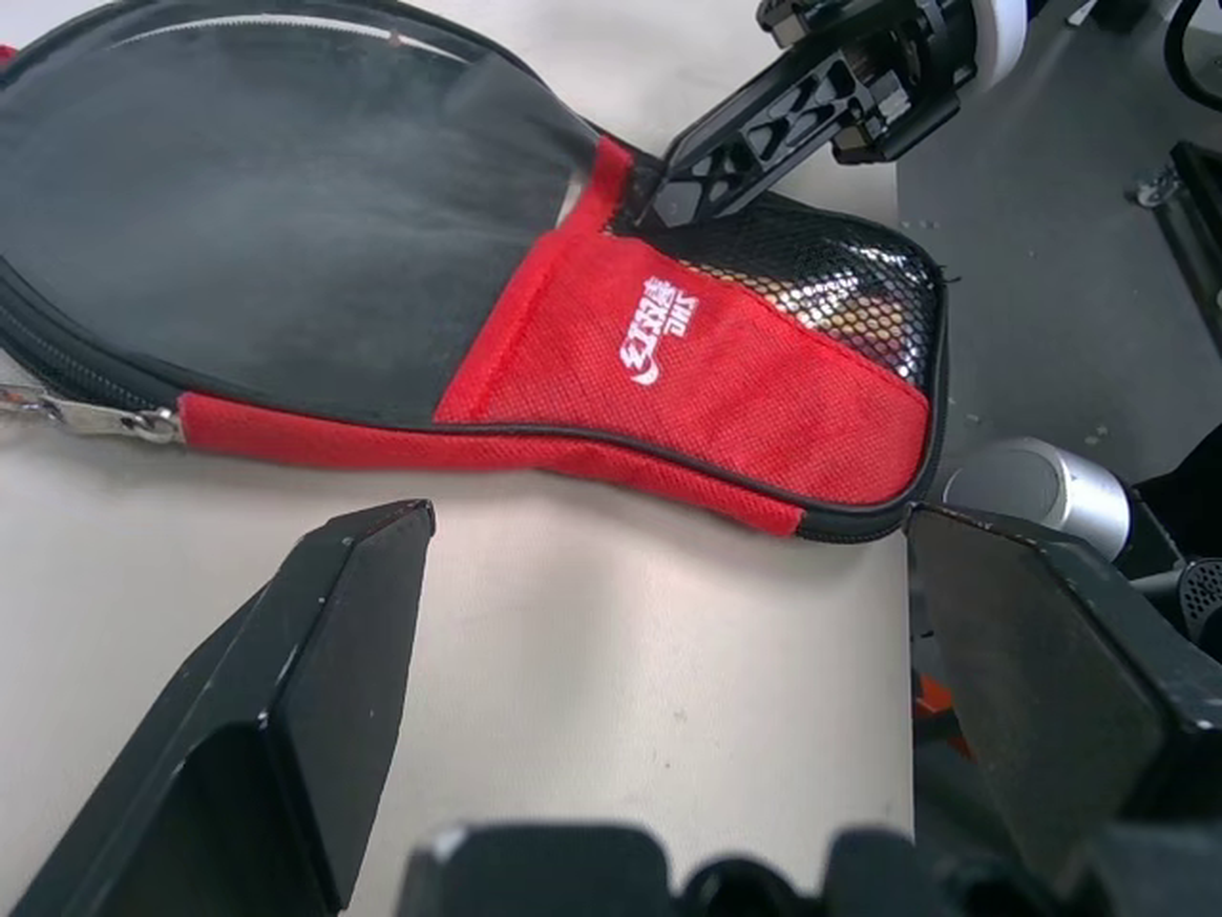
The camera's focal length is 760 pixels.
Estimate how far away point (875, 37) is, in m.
0.205
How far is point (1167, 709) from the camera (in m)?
0.058
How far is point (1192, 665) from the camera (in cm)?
6.1
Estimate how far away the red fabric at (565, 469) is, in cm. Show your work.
Actual size ≈ 14.2 cm
Opposite edges: (181, 414), (785, 502)
Size in pixels = sqrt((785 - 181)^2 + (502 - 414)^2) = 610 px
Distance from the camera = focal length * actual size / size in pixels = 760 * 14.2 / 610 = 17.7 cm
